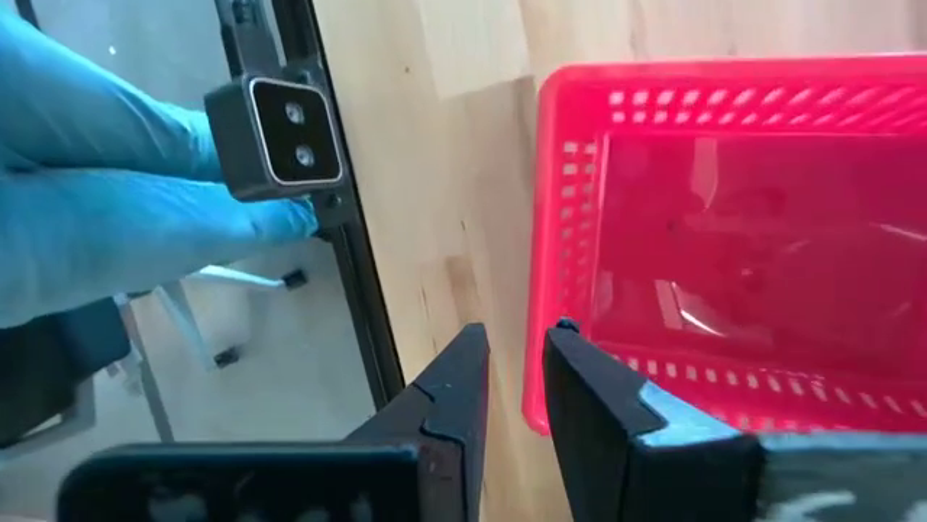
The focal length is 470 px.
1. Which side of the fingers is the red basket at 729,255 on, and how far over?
right by 0.089 m
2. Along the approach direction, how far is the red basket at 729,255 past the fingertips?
0.075 m
